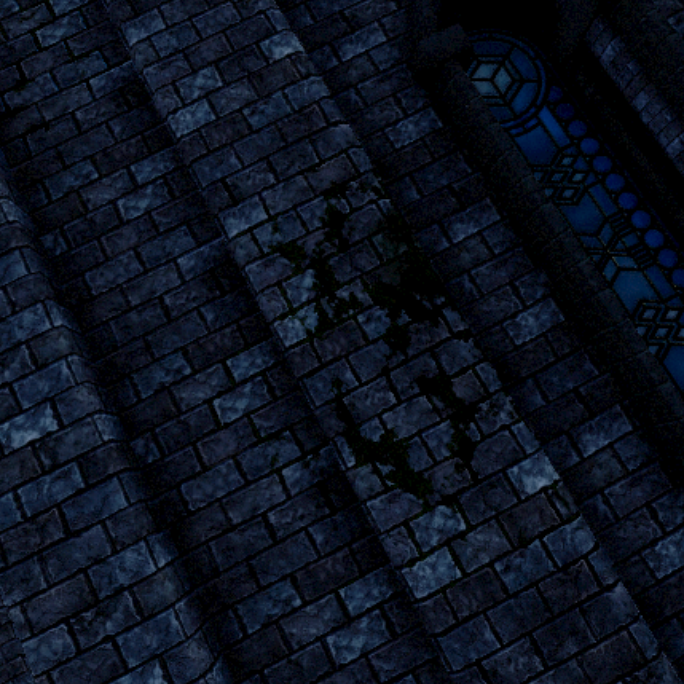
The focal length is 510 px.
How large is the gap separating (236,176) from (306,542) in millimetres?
2207

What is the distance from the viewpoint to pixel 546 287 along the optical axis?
10.7 ft

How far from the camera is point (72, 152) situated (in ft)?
11.3

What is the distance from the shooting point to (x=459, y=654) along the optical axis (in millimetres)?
2489

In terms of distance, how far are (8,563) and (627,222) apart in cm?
452

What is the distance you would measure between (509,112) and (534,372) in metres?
2.14

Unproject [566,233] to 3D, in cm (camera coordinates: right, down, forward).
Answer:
(128, -61, 305)

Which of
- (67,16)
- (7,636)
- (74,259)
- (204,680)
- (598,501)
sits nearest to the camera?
(204,680)

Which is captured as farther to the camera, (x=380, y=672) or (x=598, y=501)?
(x=598, y=501)

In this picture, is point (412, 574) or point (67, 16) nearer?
point (412, 574)

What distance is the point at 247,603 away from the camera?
279 cm

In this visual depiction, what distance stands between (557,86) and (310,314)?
283 cm

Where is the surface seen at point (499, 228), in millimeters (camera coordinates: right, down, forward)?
(993, -706, 3349)

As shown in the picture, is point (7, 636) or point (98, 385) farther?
point (7, 636)

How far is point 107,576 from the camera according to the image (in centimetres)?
254

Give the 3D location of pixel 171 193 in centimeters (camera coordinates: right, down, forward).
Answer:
(-114, -97, 339)

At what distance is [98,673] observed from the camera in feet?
7.98

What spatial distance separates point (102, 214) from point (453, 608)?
3.17 m

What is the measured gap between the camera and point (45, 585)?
2.53m

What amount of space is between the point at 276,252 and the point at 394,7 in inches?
82.7

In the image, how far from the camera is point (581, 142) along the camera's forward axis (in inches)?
158

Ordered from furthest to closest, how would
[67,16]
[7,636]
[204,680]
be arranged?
1. [7,636]
2. [67,16]
3. [204,680]

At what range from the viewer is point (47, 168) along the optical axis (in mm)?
3422
